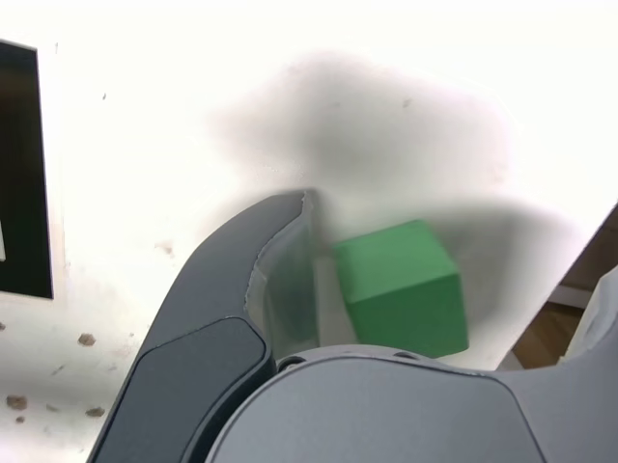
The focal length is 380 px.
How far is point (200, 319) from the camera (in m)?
0.077
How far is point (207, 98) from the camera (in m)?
0.132
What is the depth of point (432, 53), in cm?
12.9
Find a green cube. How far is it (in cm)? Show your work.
Position in the image: (398, 274)
Edges: (347, 308), (459, 280)
Apparent size = sqrt((459 - 347)^2 + (308 - 280)^2) = 115 px
True size: about 3.9 cm
Depth = focal length * true size / apparent size = 380 * 3.9 / 115 = 12.9 cm
